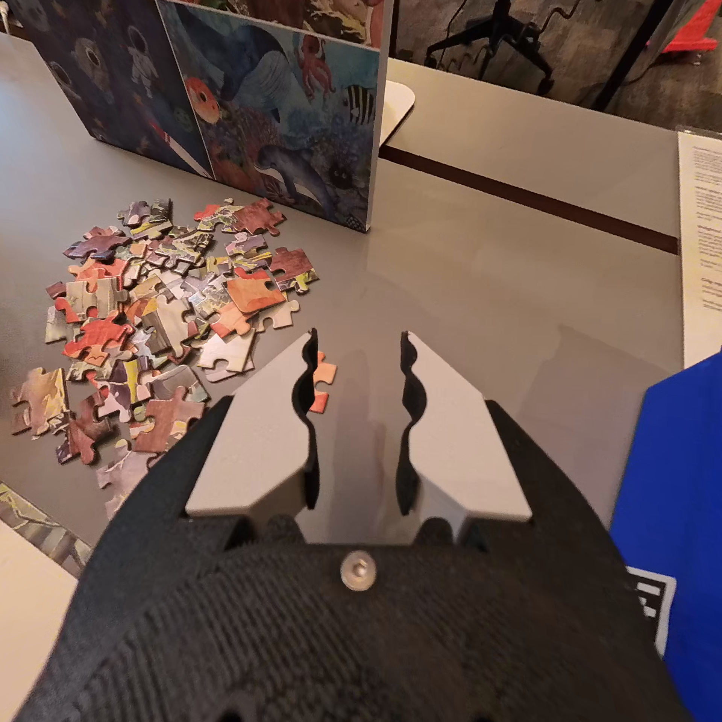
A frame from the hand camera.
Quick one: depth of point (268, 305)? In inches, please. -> 8.5
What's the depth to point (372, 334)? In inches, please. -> 8.5
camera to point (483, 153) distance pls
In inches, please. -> 11.7
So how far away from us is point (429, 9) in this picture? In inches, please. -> 78.1
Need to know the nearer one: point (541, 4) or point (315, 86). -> point (315, 86)
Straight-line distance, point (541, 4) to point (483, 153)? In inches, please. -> 112.5
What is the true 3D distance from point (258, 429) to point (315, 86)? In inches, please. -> 8.4
